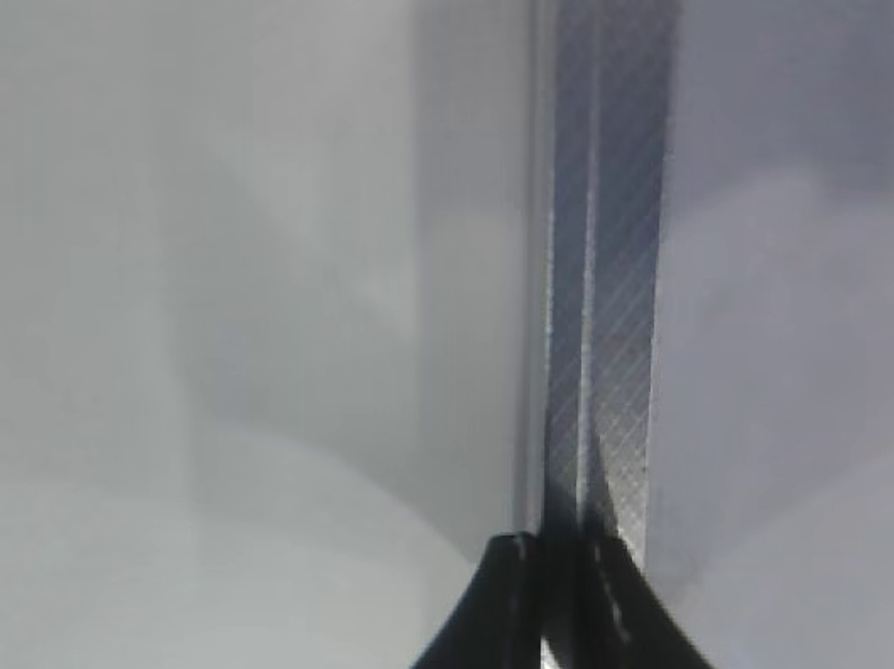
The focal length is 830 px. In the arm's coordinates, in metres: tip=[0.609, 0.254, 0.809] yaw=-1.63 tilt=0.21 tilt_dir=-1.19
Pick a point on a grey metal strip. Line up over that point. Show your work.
Grey metal strip: at (607, 304)
Going straight down, the gripper lands at: (550, 577)
Offset right in the image ≈ 0.005 m
Offset up in the image ≈ 0.043 m
Image right, in the arm's axes = (cos(yaw), sin(yaw)) = (cos(-1.63), sin(-1.63)) = (-0.059, -0.998)
Image up, in the arm's axes = (-sin(yaw), cos(yaw)) = (0.998, -0.059)
Move = offset right × image right + offset up × image up = 0.005 × (-0.059, -0.998) + 0.043 × (0.998, -0.059) = (0.043, -0.008) m
Goal = tip + move = (0.609, 0.254) + (0.043, -0.008) = (0.652, 0.246) m
Distance to move = √(0.043² + (-0.008)²) = 0.044 m
Lined up before the move (within 0.02 m)? 0.044 ≥ 0.02, so no
